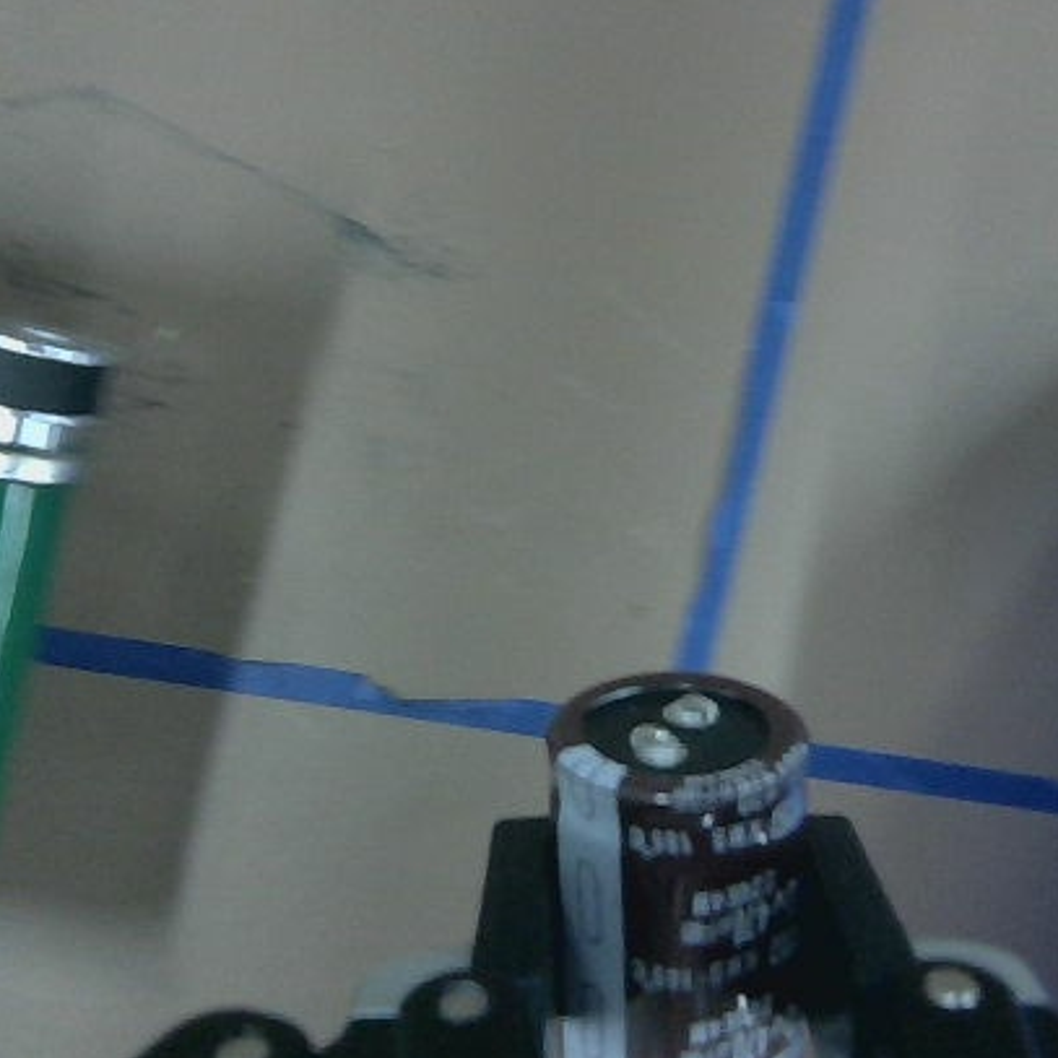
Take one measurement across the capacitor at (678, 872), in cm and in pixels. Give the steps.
Real span ≈ 2.7 cm
Edge pixels: (560, 872), (801, 872)
Span in the image = 801 - 560 = 241 px
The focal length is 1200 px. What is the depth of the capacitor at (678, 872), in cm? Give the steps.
Depth = focal length × real span / span in the image = 1200 × 2.7 / 241 = 13.4 cm
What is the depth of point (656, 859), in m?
0.126
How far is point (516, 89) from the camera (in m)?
0.280
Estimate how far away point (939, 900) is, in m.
0.327
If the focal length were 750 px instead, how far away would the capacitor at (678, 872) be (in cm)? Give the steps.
Depth = focal length × real span / span in the image = 750 × 2.7 / 241 = 8.4 cm
